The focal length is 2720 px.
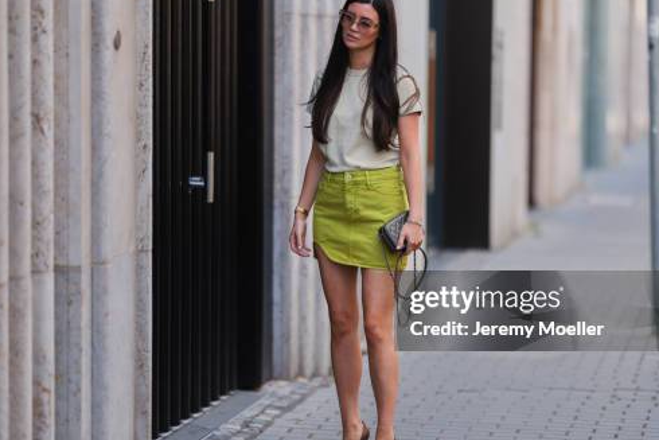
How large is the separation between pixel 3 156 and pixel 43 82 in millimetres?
504

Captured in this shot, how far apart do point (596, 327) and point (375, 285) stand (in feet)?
22.4

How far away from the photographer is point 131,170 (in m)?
9.92

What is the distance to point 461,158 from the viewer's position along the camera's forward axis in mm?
24822

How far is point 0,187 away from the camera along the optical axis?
27.7ft

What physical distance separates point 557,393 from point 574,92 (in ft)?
78.8

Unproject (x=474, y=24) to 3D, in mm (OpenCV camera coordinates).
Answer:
(1323, -1784, 24901)

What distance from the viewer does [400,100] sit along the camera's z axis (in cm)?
1055

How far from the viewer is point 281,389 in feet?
46.0

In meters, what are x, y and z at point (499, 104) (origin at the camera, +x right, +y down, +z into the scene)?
(1.60, -1.09, 25.54)

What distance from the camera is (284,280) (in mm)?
14251

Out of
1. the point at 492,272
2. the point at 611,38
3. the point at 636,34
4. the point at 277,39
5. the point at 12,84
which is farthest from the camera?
the point at 636,34

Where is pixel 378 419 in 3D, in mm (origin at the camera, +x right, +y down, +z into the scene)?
(196, 795, 10871)

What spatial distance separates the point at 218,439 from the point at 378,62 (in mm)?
2310

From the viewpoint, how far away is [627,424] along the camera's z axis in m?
12.8

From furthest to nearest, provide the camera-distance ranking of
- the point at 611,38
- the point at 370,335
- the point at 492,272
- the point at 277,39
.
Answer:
the point at 611,38, the point at 492,272, the point at 277,39, the point at 370,335

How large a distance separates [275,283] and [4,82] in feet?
19.4

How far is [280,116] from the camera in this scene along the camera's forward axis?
14.2 m

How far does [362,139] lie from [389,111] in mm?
177

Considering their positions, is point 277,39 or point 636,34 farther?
point 636,34

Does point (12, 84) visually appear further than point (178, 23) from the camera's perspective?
No

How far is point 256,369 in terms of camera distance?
45.5ft

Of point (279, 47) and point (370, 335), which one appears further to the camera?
point (279, 47)
